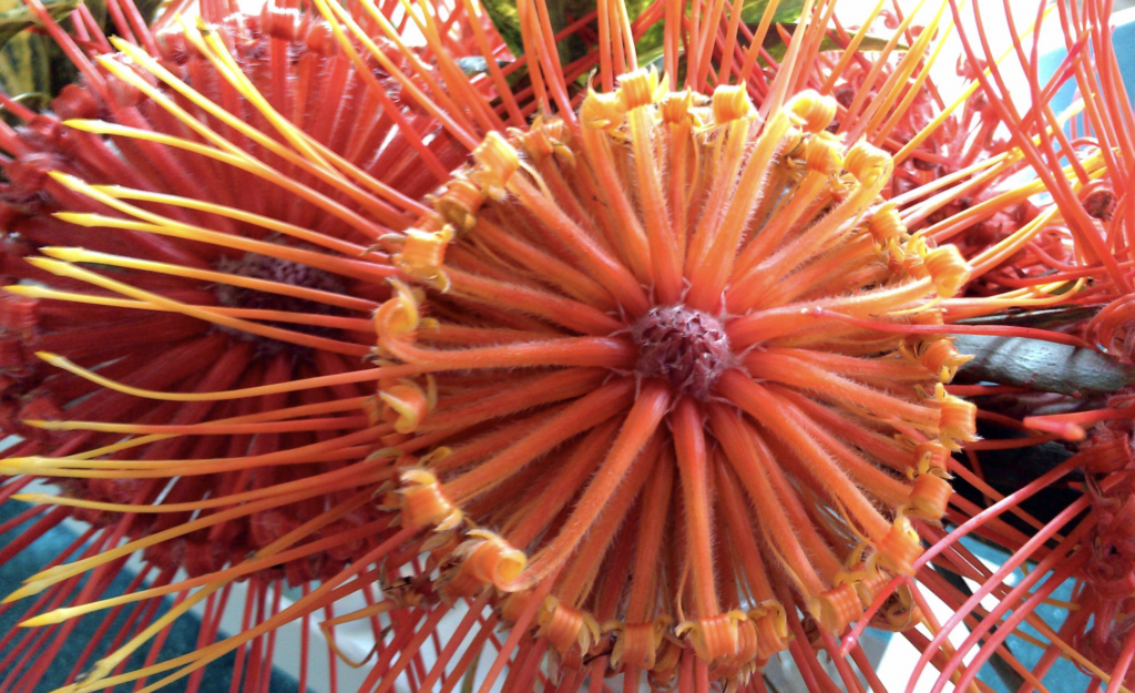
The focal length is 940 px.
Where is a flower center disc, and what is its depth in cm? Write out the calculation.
Pixel: (682, 349)
Edges: (634, 323), (723, 372)
Span in the image = √((723 - 634)² + (372 - 323)²) = 102 px
Real span ≈ 1.0 cm
Distance = focal length × real span / span in the image = 940 × 1.0 / 102 = 9.2 cm
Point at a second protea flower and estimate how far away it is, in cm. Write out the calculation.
Pixel: (674, 379)
Edges: (593, 93), (756, 665)
Span in the image = √((756 - 593)² + (665 - 93)²) = 595 px
Real span ≈ 6.1 cm
Distance = focal length × real span / span in the image = 940 × 6.1 / 595 = 9.6 cm
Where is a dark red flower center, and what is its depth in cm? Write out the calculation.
Pixel: (277, 298)
Edges: (217, 268), (339, 312)
Span in the image = √((339 - 217)² + (312 - 268)²) = 130 px
Real span ≈ 1.6 cm
Distance = focal length × real span / span in the image = 940 × 1.6 / 130 = 11.6 cm
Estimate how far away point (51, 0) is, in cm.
11.6
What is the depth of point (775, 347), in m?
0.10
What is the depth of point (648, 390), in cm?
9.5
